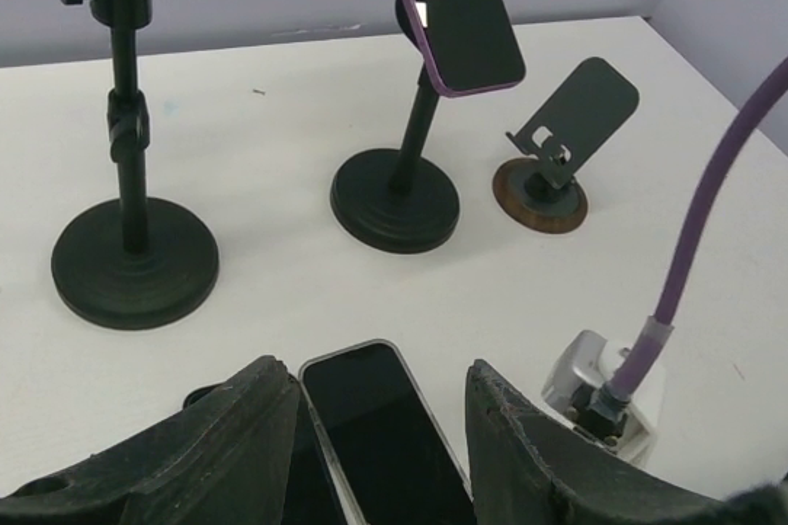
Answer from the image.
Q: How deep is the dark phone at column 463, row 34 relative to the fingertips, in the gripper's pointing direction? Answer in centimeters.
A: 27.5cm.
Q: The tall clamp stand at column 133, row 262, relative to the gripper: left side or right side?
A: Left.
Q: The dark phone at column 463, row 34, left or right of the fingertips, and how much? Answer in centimeters.
A: Right: 4.1cm.
Q: What distance along the pointing axis separates the jaws from the tall clamp stand at column 133, row 262? Answer in centimeters.
A: 20.9cm.
